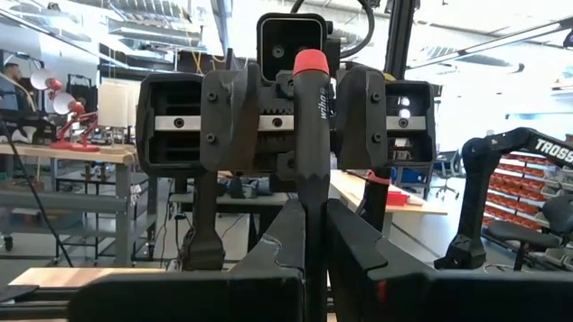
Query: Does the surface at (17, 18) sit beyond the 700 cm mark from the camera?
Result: No
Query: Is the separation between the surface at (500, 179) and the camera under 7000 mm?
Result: Yes
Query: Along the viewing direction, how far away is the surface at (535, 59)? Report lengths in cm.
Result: 443.7 cm, roughly.
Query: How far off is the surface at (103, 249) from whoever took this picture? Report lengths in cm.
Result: It's roughly 245.0 cm from the lens.
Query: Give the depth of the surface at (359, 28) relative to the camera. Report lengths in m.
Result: Looks like 3.888 m.
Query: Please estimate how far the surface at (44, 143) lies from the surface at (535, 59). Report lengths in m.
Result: 6.128 m
